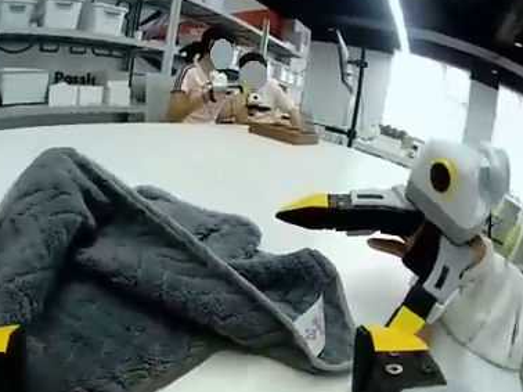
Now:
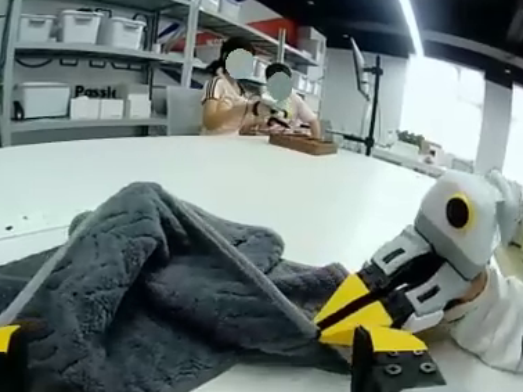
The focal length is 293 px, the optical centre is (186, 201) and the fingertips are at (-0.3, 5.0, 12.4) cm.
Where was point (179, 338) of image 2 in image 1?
[127, 330]
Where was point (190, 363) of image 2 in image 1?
[140, 358]
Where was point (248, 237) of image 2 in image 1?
[221, 226]
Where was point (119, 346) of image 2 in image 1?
[58, 340]
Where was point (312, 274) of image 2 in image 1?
[276, 261]
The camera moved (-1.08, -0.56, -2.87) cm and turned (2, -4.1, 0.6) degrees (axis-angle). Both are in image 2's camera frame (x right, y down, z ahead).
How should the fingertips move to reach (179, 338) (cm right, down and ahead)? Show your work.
Same point in image 1: (127, 330)
Lens distortion: too large to triangulate
Depth by eye: about 18.3 cm
Right of the camera: about -0.5 cm
Down from the camera: about 9.3 cm
From the fingertips = (right, down, depth) - fingertips = (-0.5, 9.3, 18.3) - (-0.3, 5.0, 12.4) = (-0.2, 4.3, 5.9) cm
Between the fingers? no
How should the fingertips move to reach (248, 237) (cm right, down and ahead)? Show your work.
Same point in image 1: (221, 226)
Lens distortion: small
Without the rotation = (221, 226) rotated by (-2, 4.1, -0.6) degrees = (243, 236)
Parallax in x = 243 - 248 = -5 px, too small to triangulate
Depth by eye: about 33.0 cm
Right of the camera = (x - centre x) * depth / focal length = (248 - 186) * 33.0 / 293 = 7.0 cm
Down from the camera = (y - centre y) * depth / focal length = (237 - 201) * 33.0 / 293 = 4.1 cm
From the fingertips = (right, down, depth) - fingertips = (7.0, 4.1, 33.0) - (-0.3, 5.0, 12.4) = (7.3, -0.9, 20.6) cm
Between the fingers? no
